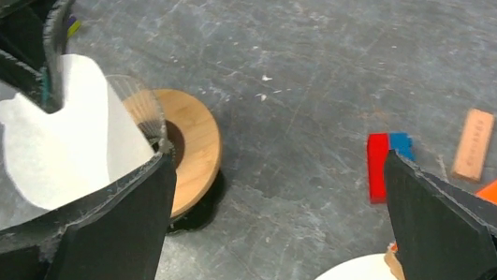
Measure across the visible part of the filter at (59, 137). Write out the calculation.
True size ≈ 9.3 cm
Edge pixels: (7, 173), (120, 98)
Size in the image = √((120 - 7)² + (173 - 98)²) = 136 px
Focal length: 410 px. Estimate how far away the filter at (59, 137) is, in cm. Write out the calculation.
Distance from the camera = focal length × true size / size in the image = 410 × 9.3 / 136 = 28.0 cm
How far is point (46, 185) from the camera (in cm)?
26.7
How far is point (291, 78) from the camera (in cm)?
47.4
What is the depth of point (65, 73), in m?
0.270
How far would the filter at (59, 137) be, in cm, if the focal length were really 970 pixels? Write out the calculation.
Distance from the camera = focal length × true size / size in the image = 970 × 9.3 / 136 = 66.3 cm
